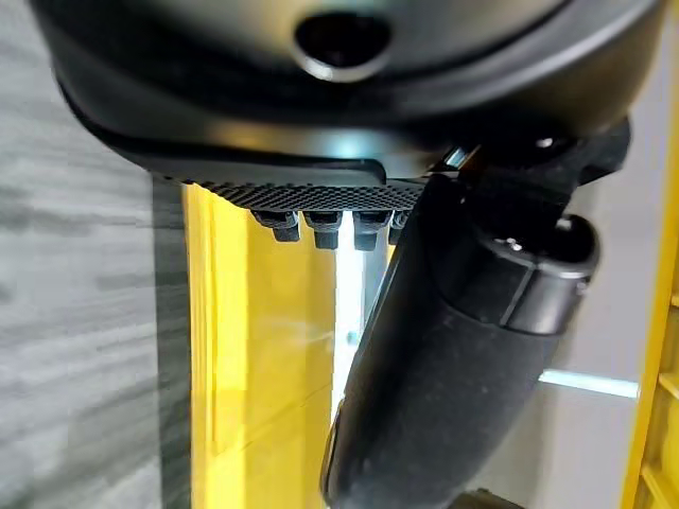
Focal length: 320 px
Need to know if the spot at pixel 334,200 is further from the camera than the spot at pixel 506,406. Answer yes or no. yes
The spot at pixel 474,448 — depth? 7 centimetres
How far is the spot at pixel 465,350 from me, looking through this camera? 6 centimetres
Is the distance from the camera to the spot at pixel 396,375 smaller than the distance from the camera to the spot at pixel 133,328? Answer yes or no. yes
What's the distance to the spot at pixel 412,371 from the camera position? 7 centimetres
